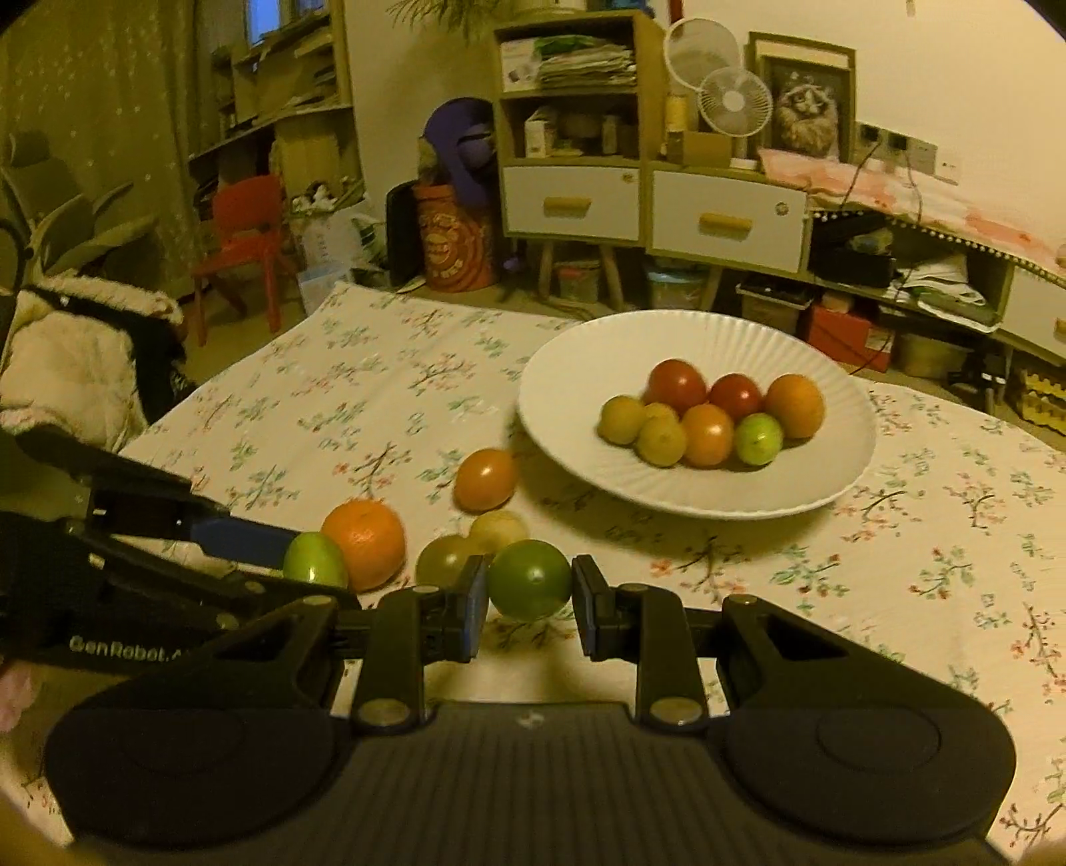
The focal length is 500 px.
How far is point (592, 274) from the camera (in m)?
1.245
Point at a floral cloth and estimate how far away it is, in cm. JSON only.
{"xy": [934, 563], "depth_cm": 18.9}
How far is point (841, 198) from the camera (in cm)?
79.4
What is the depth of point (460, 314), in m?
0.456
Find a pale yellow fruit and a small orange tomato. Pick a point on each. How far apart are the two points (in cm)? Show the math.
Pale yellow fruit: at (619, 425), depth ≈ 25.6 cm
Small orange tomato: at (486, 479), depth ≈ 24.9 cm
Difference across the image ≈ 7.4 cm
Depth difference = 25.6 − 24.9 = 0.7 cm
Total distance = √(difference across the image² + depth difference²) = √(7.4² + 0.7²) = 7.4 cm
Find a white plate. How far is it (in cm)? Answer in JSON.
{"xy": [601, 359], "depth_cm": 32.2}
